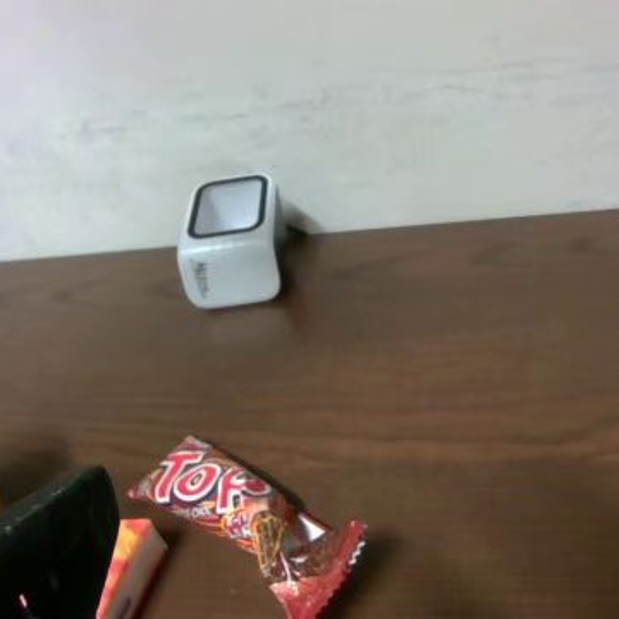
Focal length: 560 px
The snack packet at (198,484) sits 29.0 centimetres from the camera.
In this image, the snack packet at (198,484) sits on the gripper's left.
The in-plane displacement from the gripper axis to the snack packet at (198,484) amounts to 10.1 centimetres left and 13.3 centimetres down.
